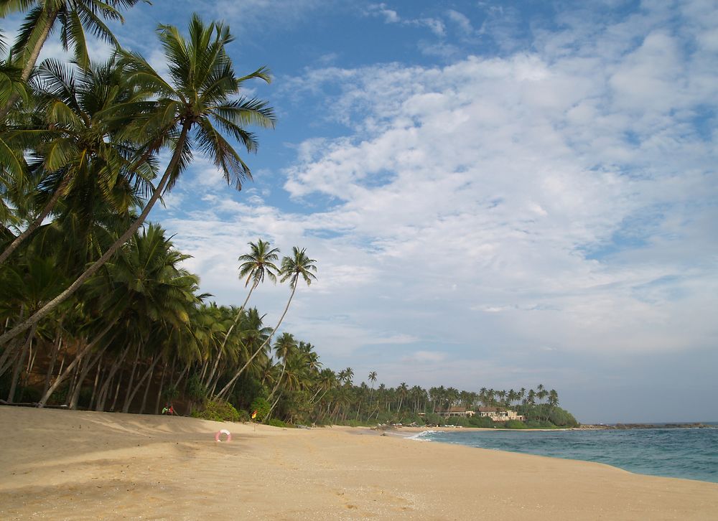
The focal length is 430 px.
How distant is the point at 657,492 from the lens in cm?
1030

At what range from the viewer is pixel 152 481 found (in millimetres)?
7961

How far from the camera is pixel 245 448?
16.6m

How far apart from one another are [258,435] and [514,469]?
16.4 m

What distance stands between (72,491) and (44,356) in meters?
28.8

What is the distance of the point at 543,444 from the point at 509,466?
33.8 meters

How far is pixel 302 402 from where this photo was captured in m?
58.1

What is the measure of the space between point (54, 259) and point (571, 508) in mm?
20399

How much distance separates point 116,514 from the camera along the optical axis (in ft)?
18.4

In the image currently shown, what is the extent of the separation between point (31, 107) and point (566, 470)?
65.6 ft

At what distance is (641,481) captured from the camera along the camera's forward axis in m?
12.5

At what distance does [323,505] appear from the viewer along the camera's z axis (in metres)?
6.99

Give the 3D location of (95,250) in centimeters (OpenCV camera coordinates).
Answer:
(-1178, -46, 1936)

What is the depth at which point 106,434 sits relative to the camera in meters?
15.0

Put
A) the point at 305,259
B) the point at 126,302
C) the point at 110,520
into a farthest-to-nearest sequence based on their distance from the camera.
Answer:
the point at 305,259 > the point at 126,302 > the point at 110,520

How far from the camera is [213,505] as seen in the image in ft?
21.0

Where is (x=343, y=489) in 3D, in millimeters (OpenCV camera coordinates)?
(-312, 4626, 8773)

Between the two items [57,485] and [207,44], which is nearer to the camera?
[57,485]

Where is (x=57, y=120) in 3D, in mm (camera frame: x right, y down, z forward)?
(-8418, -3914, 12094)

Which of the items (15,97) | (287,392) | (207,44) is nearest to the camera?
(15,97)

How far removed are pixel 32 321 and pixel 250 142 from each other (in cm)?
845

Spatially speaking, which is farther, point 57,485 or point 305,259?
point 305,259
